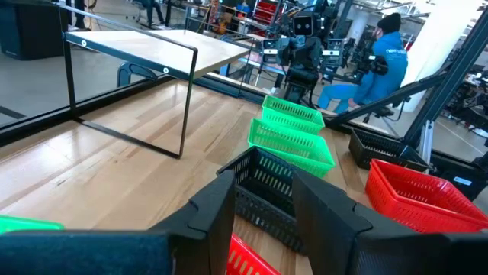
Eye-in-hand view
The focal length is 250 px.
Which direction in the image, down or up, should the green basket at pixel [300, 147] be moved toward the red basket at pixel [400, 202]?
down
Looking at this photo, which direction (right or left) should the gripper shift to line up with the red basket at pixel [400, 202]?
right
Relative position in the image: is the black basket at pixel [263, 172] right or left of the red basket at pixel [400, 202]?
left
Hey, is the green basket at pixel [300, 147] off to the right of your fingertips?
yes
